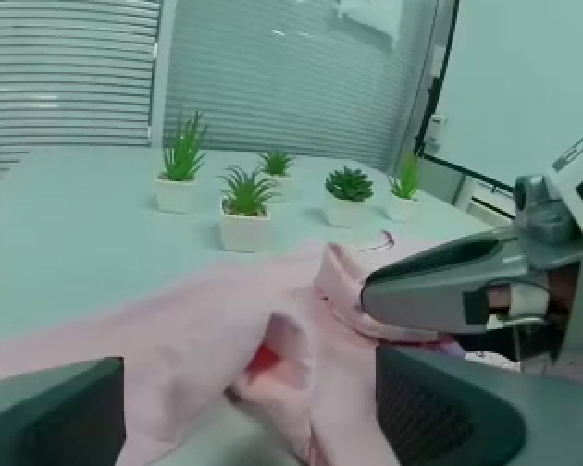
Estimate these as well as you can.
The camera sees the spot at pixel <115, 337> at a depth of 16.4 cm.
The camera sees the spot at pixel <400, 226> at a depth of 49.7 cm.
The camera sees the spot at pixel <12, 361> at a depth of 11.5 cm.
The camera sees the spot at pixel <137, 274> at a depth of 22.6 cm.
